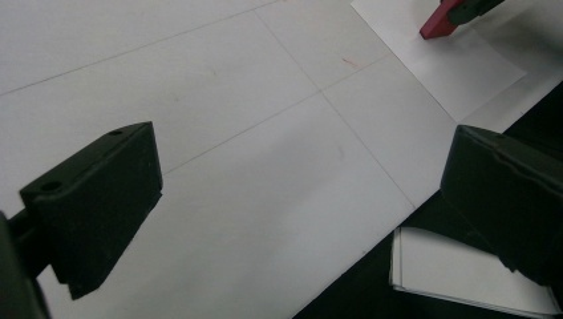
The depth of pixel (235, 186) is 17.6 cm.
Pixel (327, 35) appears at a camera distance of 24.2 cm.
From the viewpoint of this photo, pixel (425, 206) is 19.7 cm away.
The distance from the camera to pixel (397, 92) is 23.2 cm.
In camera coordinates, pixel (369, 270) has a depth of 17.1 cm.
